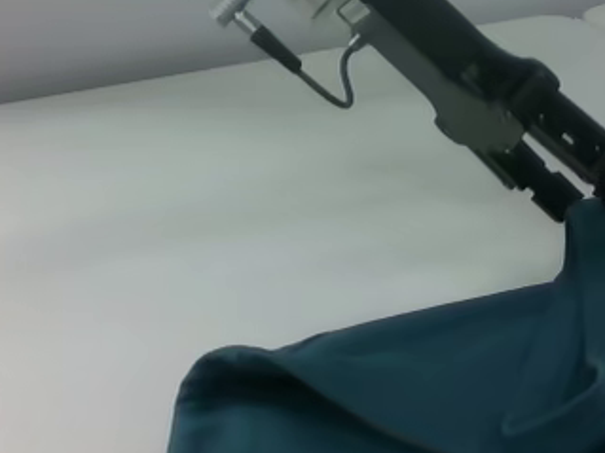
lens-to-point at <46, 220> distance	65cm.
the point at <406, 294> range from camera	55cm.
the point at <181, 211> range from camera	65cm.
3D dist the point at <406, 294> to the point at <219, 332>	9cm.
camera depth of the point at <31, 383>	51cm.
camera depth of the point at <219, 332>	53cm.
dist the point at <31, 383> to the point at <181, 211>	16cm.
